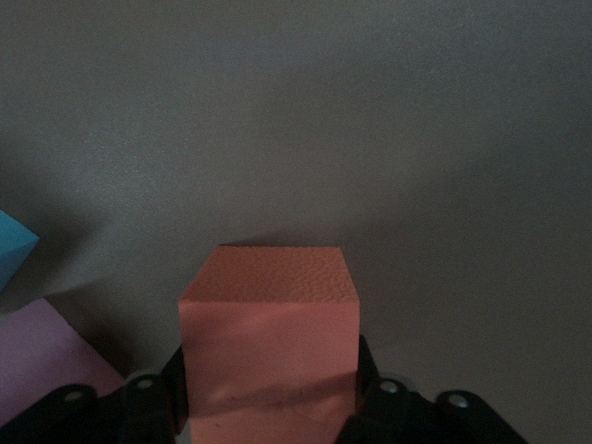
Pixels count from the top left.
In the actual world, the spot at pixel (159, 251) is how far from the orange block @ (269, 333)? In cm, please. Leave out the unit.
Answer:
8.4
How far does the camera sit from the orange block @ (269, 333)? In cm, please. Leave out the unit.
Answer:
11.7
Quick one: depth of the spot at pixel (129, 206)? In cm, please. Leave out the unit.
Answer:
16.7
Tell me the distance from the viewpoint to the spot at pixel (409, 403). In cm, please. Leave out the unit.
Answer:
10.6
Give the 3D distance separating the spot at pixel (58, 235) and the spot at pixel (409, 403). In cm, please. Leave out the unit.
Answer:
16.9
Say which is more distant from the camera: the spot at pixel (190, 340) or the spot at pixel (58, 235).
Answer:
spot at pixel (58, 235)
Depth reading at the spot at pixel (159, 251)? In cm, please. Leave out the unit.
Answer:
17.3
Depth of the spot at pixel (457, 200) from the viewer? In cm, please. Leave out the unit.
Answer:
16.6
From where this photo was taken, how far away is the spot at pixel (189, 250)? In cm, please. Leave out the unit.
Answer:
17.2
